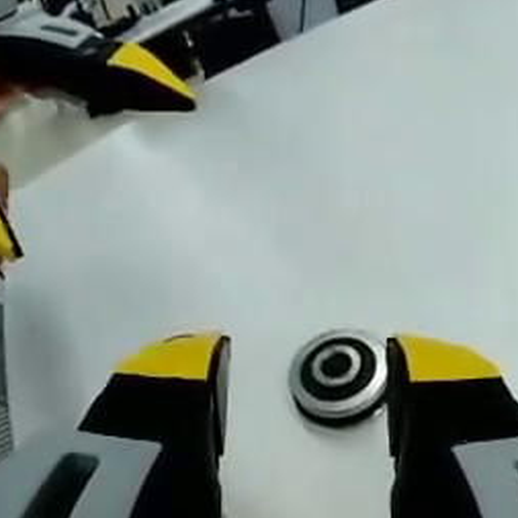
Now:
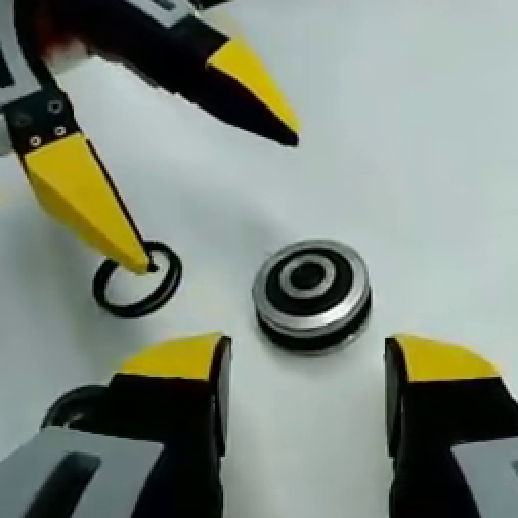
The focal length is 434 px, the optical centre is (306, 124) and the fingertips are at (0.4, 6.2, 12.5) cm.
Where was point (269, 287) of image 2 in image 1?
[303, 375]
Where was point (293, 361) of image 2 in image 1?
[326, 436]
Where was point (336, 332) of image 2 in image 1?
[363, 411]
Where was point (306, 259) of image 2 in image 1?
[334, 349]
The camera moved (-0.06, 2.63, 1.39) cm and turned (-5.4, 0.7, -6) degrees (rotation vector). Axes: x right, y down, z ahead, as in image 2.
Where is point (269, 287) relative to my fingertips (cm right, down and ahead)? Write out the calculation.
In image 1: (303, 375)
Lens distortion: too large to triangulate
Depth by eye ≈ 14.8 cm
Right of the camera ≈ -1.4 cm
Down from the camera ≈ 5.9 cm
Offset = (right, down, depth) - fingertips = (-1.4, 5.9, 14.8) - (0.4, 6.2, 12.5) = (-1.8, -0.3, 2.3) cm
Between the fingers? no
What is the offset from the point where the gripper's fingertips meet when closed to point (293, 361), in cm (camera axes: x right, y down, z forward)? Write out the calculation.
In image 1: (326, 436)
Lens distortion: too large to triangulate
Depth by eye ≈ 13.8 cm
Right of the camera ≈ -0.5 cm
Down from the camera ≈ 8.4 cm
Offset = (right, down, depth) - fingertips = (-0.5, 8.4, 13.8) - (0.4, 6.2, 12.5) = (-0.9, 2.2, 1.3) cm
Between the fingers? no
